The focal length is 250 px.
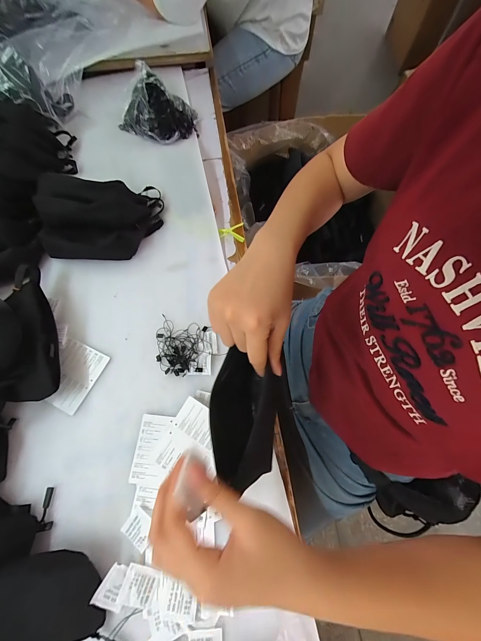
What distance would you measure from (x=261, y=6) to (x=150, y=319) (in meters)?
1.030

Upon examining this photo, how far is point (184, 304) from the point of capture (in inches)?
17.77

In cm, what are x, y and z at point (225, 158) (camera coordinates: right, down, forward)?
(-3.3, -35.7, 56.2)

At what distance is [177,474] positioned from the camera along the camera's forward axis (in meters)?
0.201

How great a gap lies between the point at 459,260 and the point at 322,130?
3.218ft

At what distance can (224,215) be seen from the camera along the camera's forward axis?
1.721 feet

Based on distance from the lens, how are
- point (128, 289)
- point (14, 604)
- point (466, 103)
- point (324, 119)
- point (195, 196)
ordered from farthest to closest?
point (324, 119)
point (195, 196)
point (128, 289)
point (14, 604)
point (466, 103)

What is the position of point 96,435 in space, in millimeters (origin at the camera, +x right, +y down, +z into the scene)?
(-216, 172, 380)

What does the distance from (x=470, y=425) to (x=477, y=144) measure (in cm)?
21.1

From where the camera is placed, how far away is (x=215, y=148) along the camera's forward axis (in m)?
0.610

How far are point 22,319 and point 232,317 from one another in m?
0.377

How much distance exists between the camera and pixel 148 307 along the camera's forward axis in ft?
1.473

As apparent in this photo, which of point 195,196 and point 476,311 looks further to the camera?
point 195,196

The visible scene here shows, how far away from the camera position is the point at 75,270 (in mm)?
473

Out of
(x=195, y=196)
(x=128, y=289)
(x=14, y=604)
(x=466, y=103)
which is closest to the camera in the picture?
(x=466, y=103)

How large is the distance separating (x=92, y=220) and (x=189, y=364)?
0.302m

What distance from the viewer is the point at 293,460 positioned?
0.428 m

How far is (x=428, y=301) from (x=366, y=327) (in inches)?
2.88

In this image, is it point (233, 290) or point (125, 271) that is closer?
point (233, 290)

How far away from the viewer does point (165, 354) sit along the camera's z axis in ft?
1.356

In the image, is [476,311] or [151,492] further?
[151,492]

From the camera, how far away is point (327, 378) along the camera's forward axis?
334 mm

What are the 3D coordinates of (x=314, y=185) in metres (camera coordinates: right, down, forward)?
(0.095, -0.174, 0.326)
